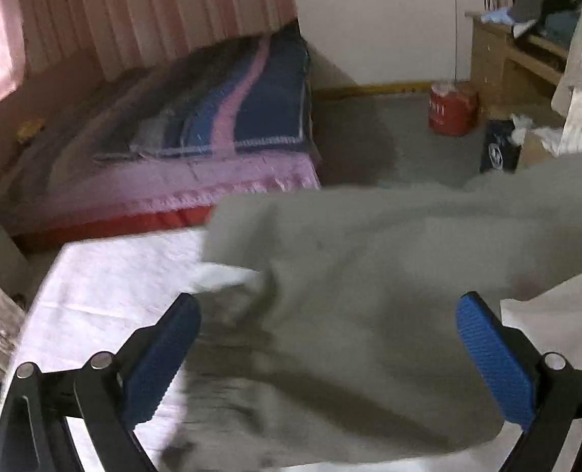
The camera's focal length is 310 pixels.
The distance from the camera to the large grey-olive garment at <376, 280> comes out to 0.204 m.
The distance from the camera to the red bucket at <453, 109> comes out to 1.486 m.
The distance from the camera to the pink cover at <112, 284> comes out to 0.294 m.
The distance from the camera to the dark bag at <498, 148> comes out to 1.109 m.
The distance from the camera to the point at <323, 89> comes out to 2.186 m.
